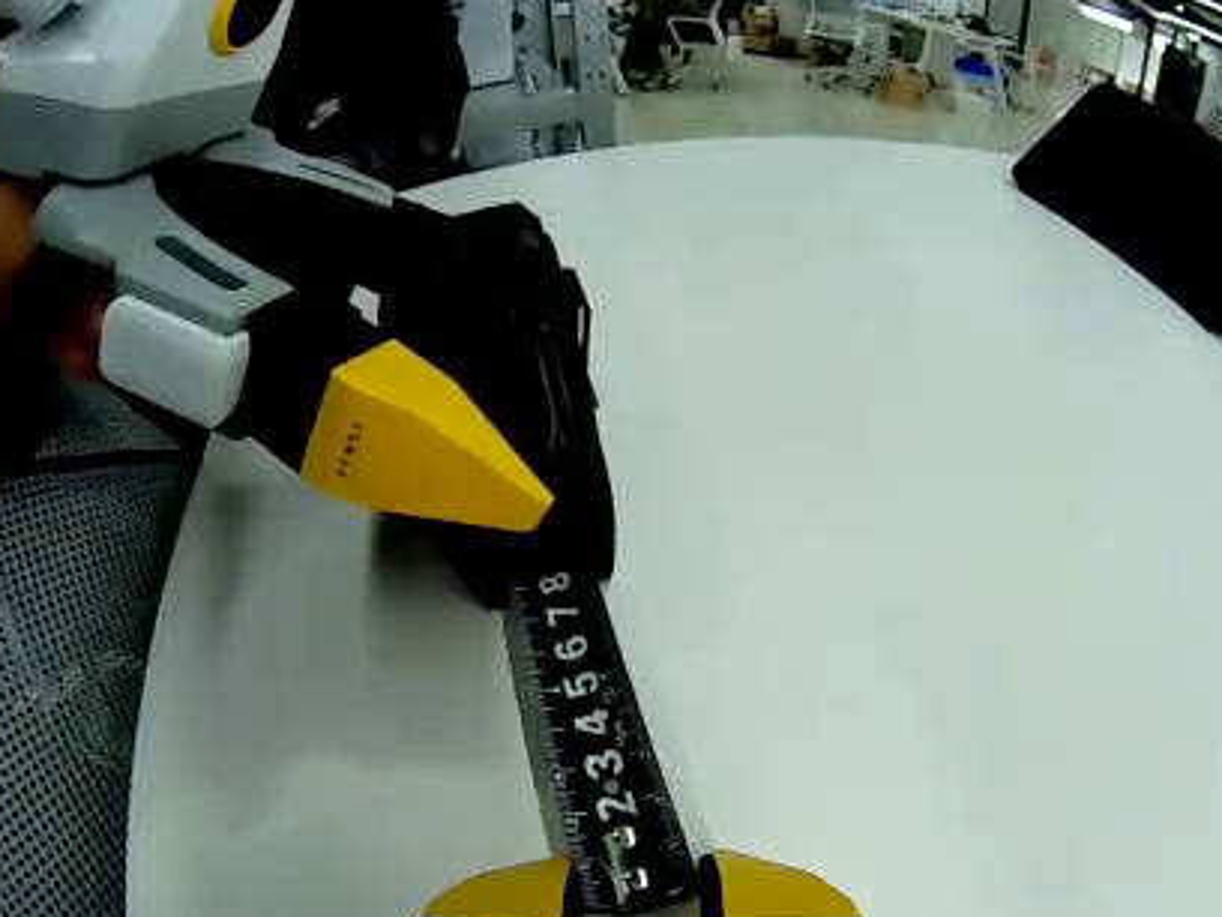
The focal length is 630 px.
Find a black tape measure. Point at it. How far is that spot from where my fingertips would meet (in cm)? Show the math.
Where the fingertips would meet: at (659, 827), depth ≈ 12.5 cm
Black tape measure: at (606, 786), depth ≈ 11.7 cm
Forward = object depth - fingertip depth = 11.7 - 12.5 = -0.8 cm
Right of the fingertips ≈ -1.1 cm
Down from the fingertips ≈ -1.3 cm
Distance = √(forward² + right² + down²) = √((-0.8)² + (-1.1)² + (-1.3)²) = 1.9 cm
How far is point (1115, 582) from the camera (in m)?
0.152
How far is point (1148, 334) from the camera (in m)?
0.239
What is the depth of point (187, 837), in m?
0.121
